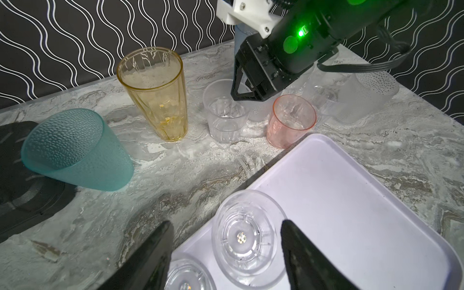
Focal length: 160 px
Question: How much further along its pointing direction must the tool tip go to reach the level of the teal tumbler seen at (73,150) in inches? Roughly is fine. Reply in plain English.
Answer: Close to 5 inches.

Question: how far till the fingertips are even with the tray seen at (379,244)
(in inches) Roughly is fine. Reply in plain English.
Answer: About 4 inches, forward only.

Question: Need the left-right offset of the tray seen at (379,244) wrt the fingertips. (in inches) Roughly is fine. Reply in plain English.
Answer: I'd say 9 inches right.

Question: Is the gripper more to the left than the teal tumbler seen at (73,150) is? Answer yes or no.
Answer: no

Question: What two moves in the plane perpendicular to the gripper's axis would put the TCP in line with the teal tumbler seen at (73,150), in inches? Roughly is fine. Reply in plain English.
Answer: The gripper should go 8 inches left and 1 inch down.

